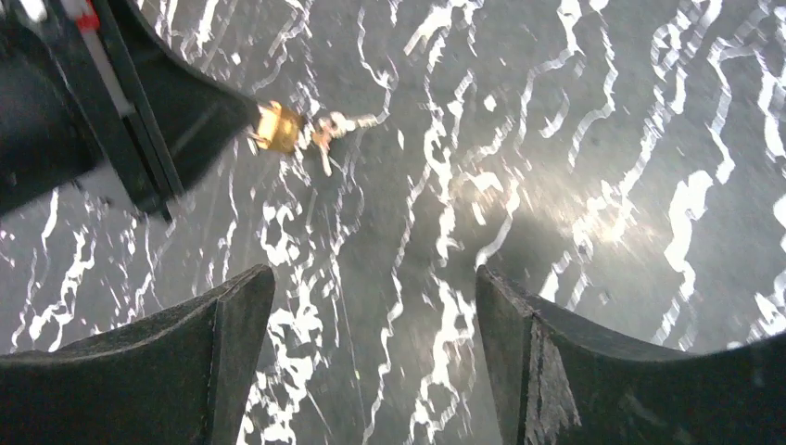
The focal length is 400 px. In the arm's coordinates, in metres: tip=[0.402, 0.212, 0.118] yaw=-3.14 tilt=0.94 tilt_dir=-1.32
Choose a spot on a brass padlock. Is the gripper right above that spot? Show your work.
Brass padlock: pixel (279, 127)
Where the gripper would land: (434, 258)
Offset right in the image ~ -0.097 m
Offset up in the image ~ 0.084 m
Image right, in the arm's axes = (cos(yaw), sin(yaw)) = (cos(-3.14), sin(-3.14)) = (-1.000, -0.002)
Image up, in the arm's axes = (-sin(yaw), cos(yaw)) = (0.002, -1.000)
Move = offset right * image right + offset up * image up = -0.097 * (-1.000, -0.002) + 0.084 * (0.002, -1.000) = (0.097, -0.084) m
Target = tip + move = (0.402, 0.212) + (0.097, -0.084) = (0.499, 0.128) m
Distance to move = sqrt(0.097**2 + (-0.084)**2) = 0.128 m
Lined up (within 0.02 m)? 0.128 >= 0.02, so no
